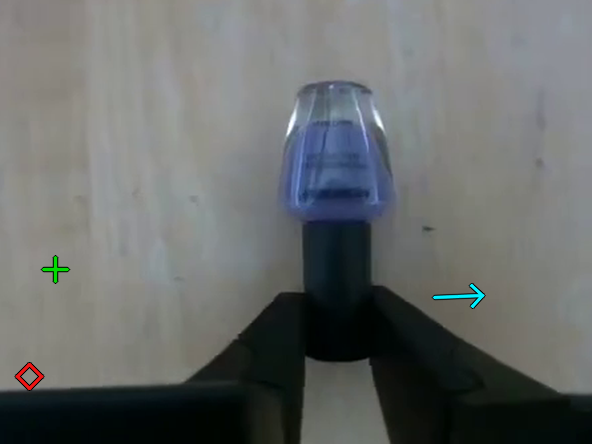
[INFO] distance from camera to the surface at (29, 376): 107 mm
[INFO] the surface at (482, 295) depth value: 103 mm
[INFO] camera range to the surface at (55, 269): 108 mm
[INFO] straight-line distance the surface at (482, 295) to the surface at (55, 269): 106 mm
